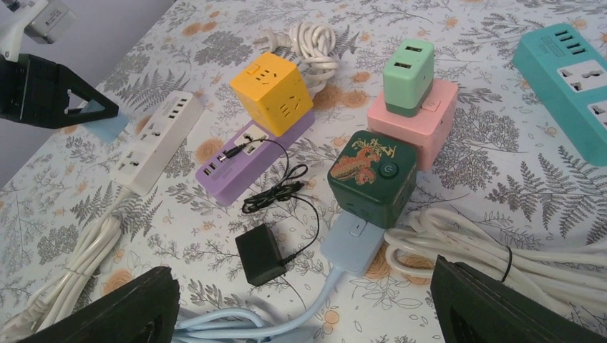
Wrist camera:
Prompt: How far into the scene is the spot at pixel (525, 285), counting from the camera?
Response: 216 millimeters

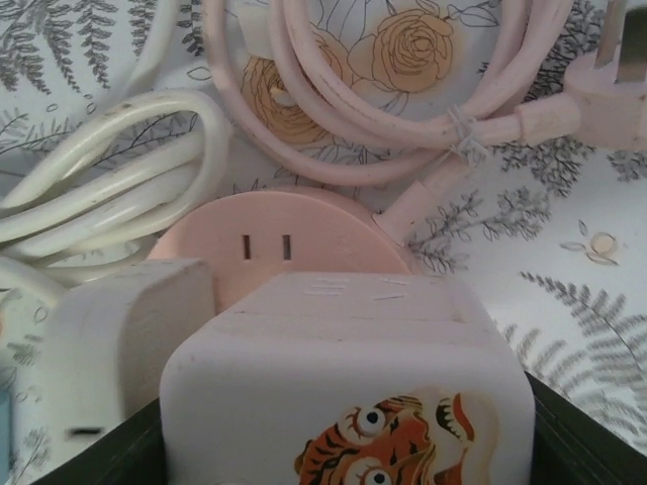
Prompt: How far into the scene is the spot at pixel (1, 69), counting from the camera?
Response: 172 millimeters

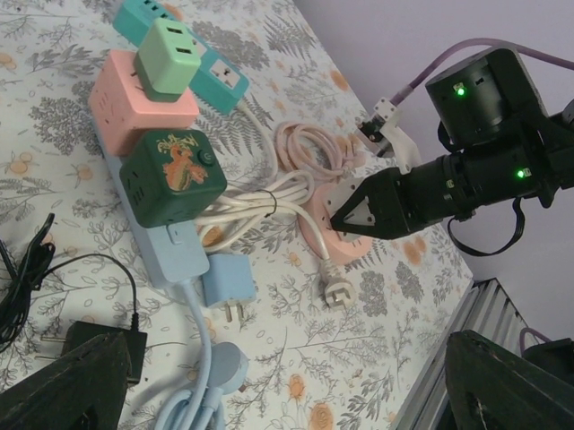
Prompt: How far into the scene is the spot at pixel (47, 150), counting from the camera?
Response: 310 millimeters

